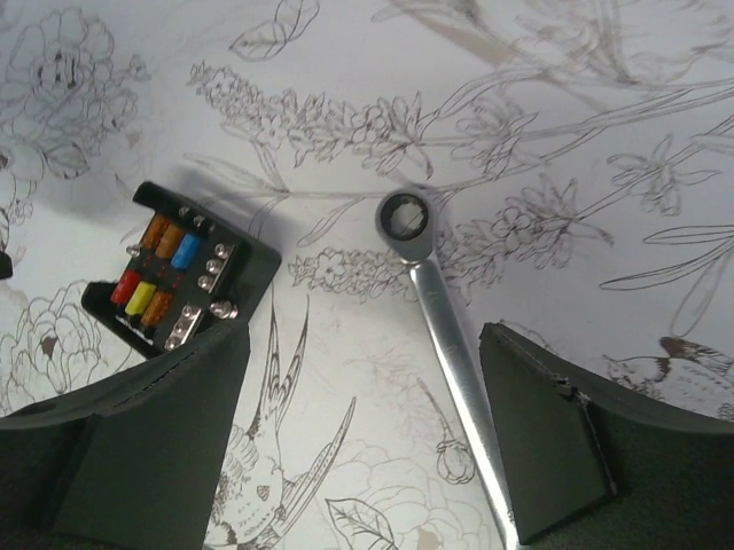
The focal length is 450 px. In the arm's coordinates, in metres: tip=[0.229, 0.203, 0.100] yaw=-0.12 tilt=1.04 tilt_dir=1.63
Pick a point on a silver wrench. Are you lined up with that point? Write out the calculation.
Silver wrench: pixel (406, 228)
Where the gripper would land if lowered straight down: (411, 335)
Gap right in the image ~ -0.001 m
Gap up in the image ~ 0.057 m
Image right, in the arm's axes = (cos(yaw), sin(yaw)) = (cos(-0.12), sin(-0.12)) = (0.993, -0.120)
Image up, in the arm's axes = (-sin(yaw), cos(yaw)) = (0.120, 0.993)
Move = gap right * image right + gap up * image up = -0.001 * (0.993, -0.120) + 0.057 * (0.120, 0.993) = (0.006, 0.057) m
Goal = tip + move = (0.229, 0.203) + (0.006, 0.057) = (0.235, 0.260) m
Distance to move = sqrt(0.006**2 + 0.057**2) = 0.057 m
Lined up (within 0.02 m)? 0.057 >= 0.02, so no
